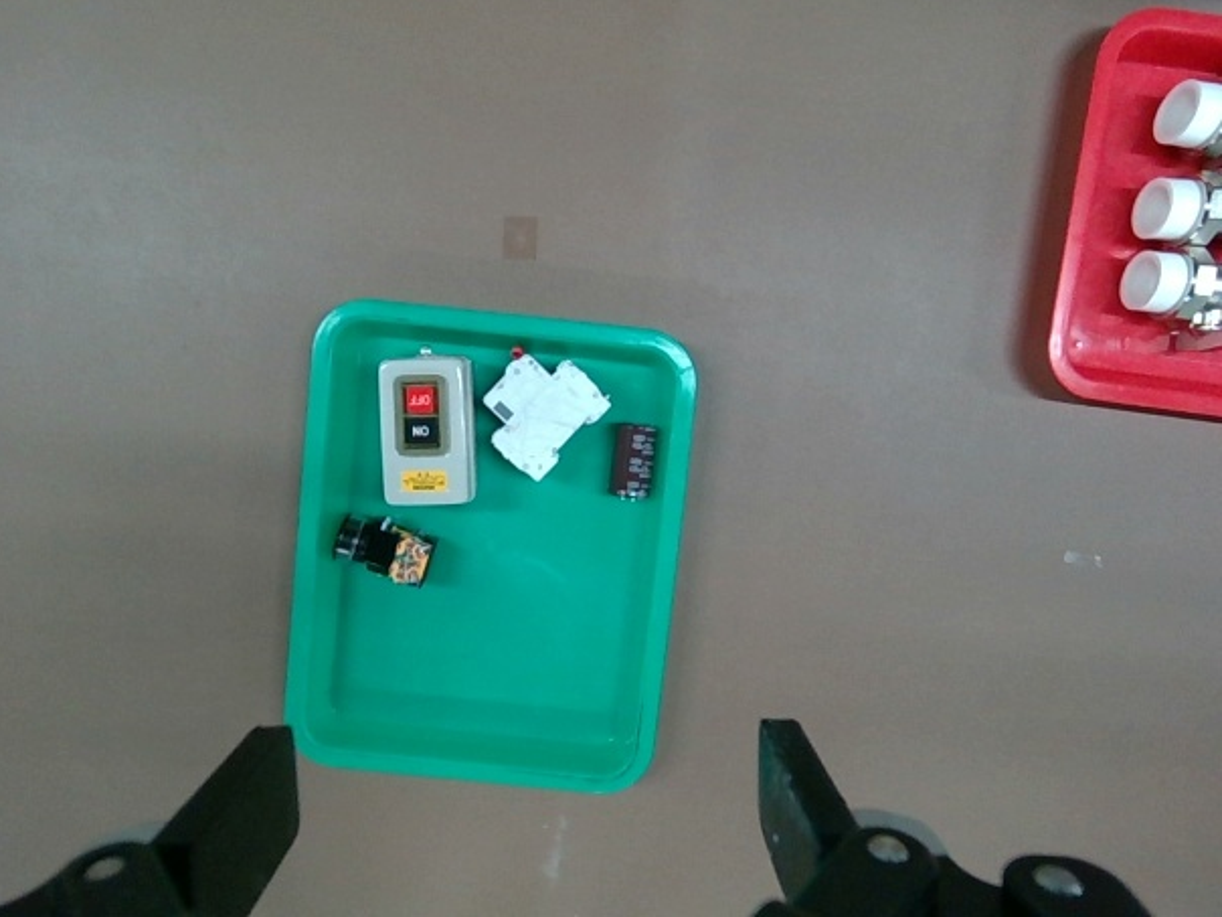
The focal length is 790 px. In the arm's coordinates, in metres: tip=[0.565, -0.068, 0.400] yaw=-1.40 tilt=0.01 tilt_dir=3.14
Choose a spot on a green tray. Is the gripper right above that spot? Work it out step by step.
Green tray: pixel (514, 669)
Spot straight below the gripper: (568, 470)
Gap right in the image: about -0.044 m
Gap up in the image: about -0.147 m
Image right, in the arm's axes = (cos(yaw), sin(yaw)) = (cos(-1.40), sin(-1.40)) = (0.170, -0.985)
Image up, in the arm's axes = (-sin(yaw), cos(yaw)) = (0.985, 0.170)
Move = gap right * image right + gap up * image up = -0.044 * (0.170, -0.985) + (-0.147) * (0.985, 0.170) = (-0.152, 0.018) m
Goal = tip + move = (0.565, -0.068) + (-0.152, 0.018) = (0.413, -0.050) m
Length of the move = sqrt((-0.152)^2 + 0.018^2) = 0.153 m
Lined up (within 0.02 m)? 0.153 >= 0.02, so no
